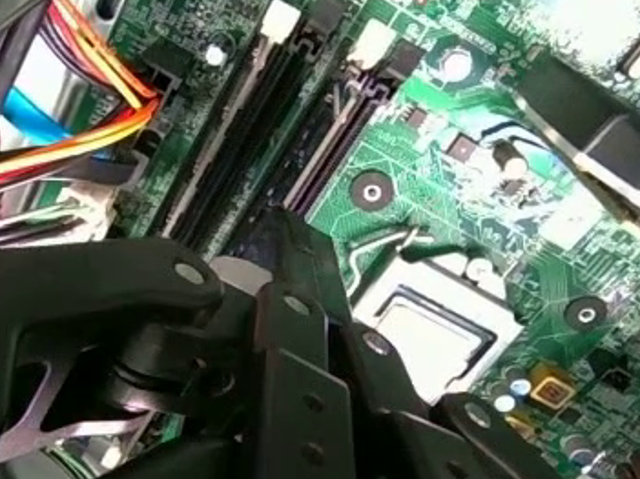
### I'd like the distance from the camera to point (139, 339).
10.6 centimeters

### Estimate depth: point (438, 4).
18.4 centimeters

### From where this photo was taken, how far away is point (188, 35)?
18.5 centimeters

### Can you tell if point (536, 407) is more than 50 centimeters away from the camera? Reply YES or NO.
NO

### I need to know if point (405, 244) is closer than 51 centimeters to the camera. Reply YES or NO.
YES

